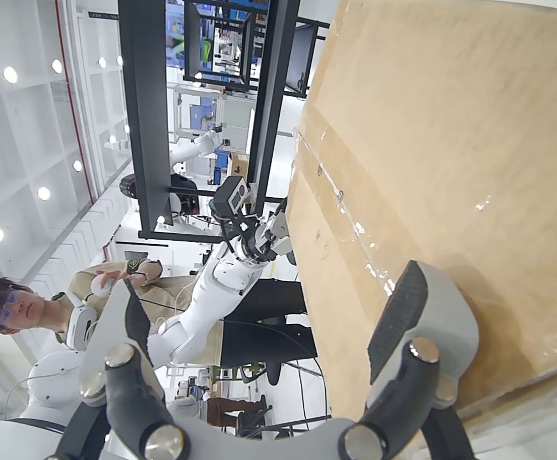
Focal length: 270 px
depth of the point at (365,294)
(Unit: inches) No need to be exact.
6 in
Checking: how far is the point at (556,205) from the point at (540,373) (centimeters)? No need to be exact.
4 cm
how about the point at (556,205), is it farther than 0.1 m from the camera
nope
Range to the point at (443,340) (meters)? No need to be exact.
0.07 m
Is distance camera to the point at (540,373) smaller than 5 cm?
nope
